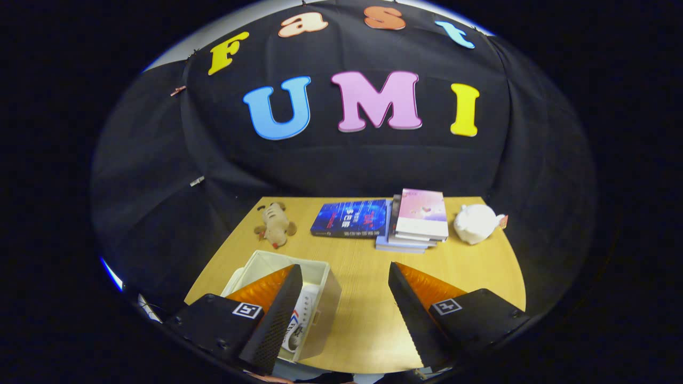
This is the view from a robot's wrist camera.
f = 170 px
Estimate the camera's range to the point at (472,201). Measure in centimetres. Leave out the unit. -> 71.3
Estimate the camera's range to the point at (315,325). Measure in centimetres. Leave out the unit. -> 22.9
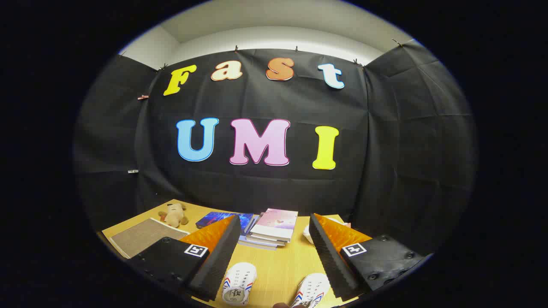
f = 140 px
Estimate the camera's range to the point at (340,183). Measure in centimetres. Leave out the unit. -> 87.7
Estimate the camera's range to the point at (169,100). Measure in centimetres. Leave out the unit. -> 78.0
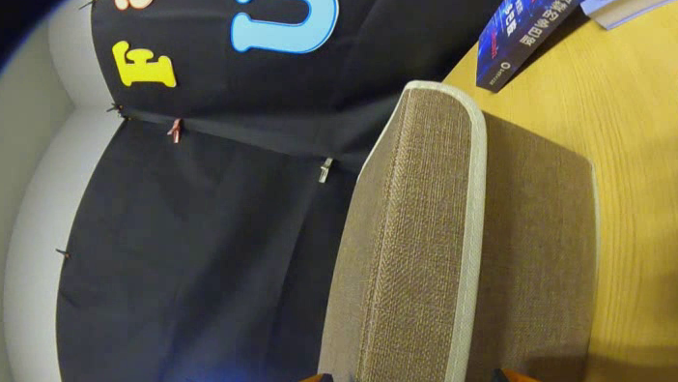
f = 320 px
Estimate the camera's range to the point at (350,373). Measure in centimetres. Leave out the unit. -> 13.0
Estimate the camera's range to the point at (374,238). Measure in centimetres. Leave out the unit. -> 15.4
